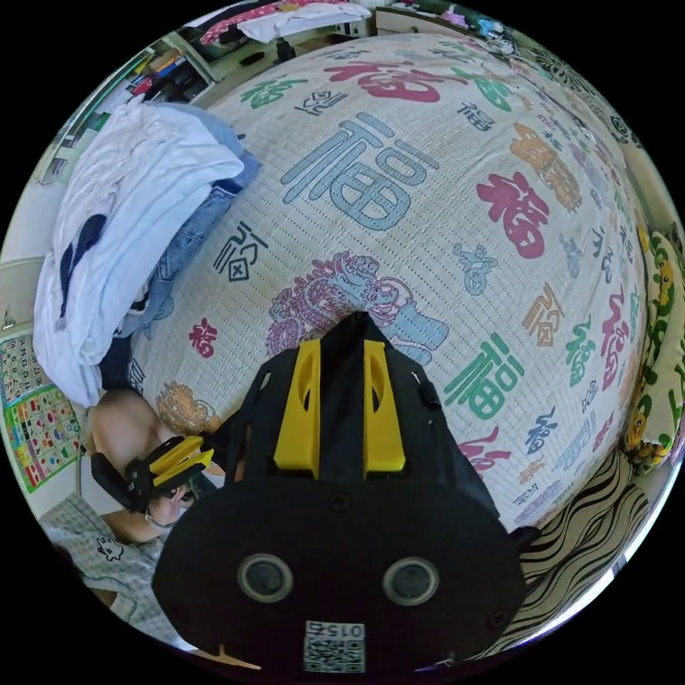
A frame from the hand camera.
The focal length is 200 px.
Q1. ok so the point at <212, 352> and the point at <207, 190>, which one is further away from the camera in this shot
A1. point at <212, 352>

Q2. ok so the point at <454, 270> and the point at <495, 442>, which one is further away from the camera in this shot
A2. point at <495, 442>

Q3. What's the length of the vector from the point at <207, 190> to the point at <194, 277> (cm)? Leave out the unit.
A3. 12

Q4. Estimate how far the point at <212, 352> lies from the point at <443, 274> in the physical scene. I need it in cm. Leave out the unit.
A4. 26

